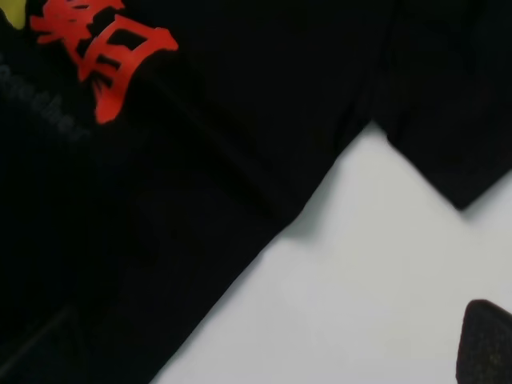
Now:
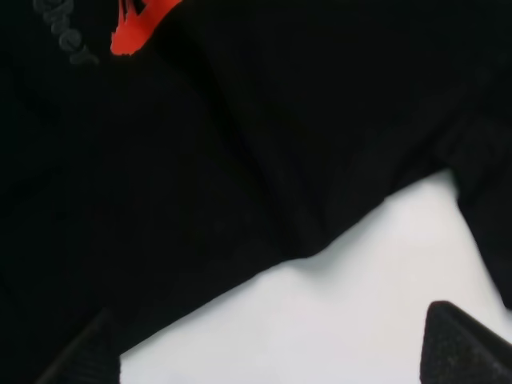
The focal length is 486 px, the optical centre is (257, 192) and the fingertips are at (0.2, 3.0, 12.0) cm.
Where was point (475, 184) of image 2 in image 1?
[397, 124]
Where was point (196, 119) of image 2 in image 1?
[177, 150]
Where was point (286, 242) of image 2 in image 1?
[272, 218]
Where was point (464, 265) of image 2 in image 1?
[413, 187]
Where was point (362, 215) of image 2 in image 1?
[321, 177]
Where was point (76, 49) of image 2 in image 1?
[71, 129]
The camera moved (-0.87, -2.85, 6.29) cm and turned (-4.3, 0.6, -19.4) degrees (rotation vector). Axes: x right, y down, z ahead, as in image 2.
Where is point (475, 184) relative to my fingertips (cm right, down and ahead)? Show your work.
Same point in image 1: (397, 124)
Lens distortion: small
Corrected for the turn = (397, 124) rotated by (4.3, -0.6, 19.4) degrees = (414, 138)
Parallax in x = 414 - 475 = -61 px
Pixels from centre = 414 - 257 = 157 px
Depth = (focal length * move right - pixels from centre * move ahead) / parallax = (486 * (-0.87) - 157 * 6.29) / (-61) = (-422.82 - 987.53) / (-61) = -1410.35 / (-61) = 23.1 cm
Right of the camera ~ 10.2 cm
Down from the camera ~ -0.4 cm
From the fingertips = (right, down, depth) - fingertips = (10.2, -0.4, 23.1) - (0.2, 3.0, 12.0) = (10.0, -3.4, 11.1) cm
Between the fingers? no
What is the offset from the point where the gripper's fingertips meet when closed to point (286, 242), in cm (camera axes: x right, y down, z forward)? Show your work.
Same point in image 1: (272, 218)
Lens distortion: small
Corrected for the turn = (272, 218) rotated by (4.3, -0.6, 19.4) degrees = (264, 185)
Parallax in y = 185 - 242 = -57 px
Pixels from centre = 185 - 192 = -7 px
Depth = (focal length * move down - pixels from centre * move ahead) / parallax = (486 * (-2.85) - (-7) * 6.29) / (-57) = (-1385.1 - (-44.03)) / (-57) = -1341.07 / (-57) = 23.5 cm
Right of the camera = (x - centre x) * depth / focal length = (286 - 257) * 23.5 / 486 = 1.4 cm
Down from the camera = (y - centre y) * depth / focal length = (242 - 192) * 23.5 / 486 = 2.4 cm
From the fingertips = (right, down, depth) - fingertips = (1.4, 2.4, 23.5) - (0.2, 3.0, 12.0) = (1.2, -0.6, 11.5) cm
Between the fingers? no
